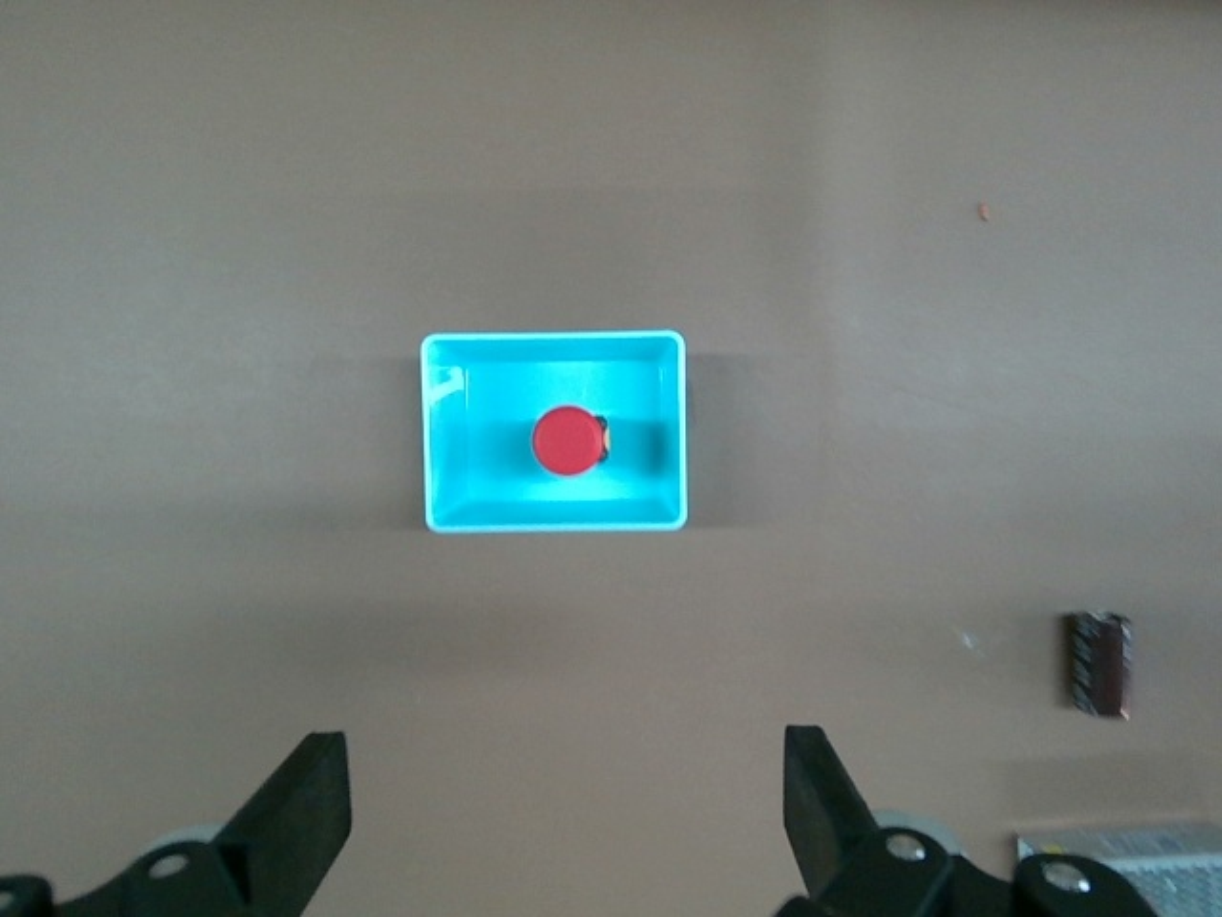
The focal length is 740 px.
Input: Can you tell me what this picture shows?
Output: It looks down past two black gripper fingers at a bright blue rectangular bin with a round red object inside, with a small dark brown item off to the right on a plain greyish-brown surface.
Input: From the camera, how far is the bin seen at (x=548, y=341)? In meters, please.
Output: 0.435 m
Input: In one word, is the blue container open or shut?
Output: Open
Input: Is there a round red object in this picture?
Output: Yes, there is a round red object in the picture.
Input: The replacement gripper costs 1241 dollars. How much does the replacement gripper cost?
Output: 1241 dollars
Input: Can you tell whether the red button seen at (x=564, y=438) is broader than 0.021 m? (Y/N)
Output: Y
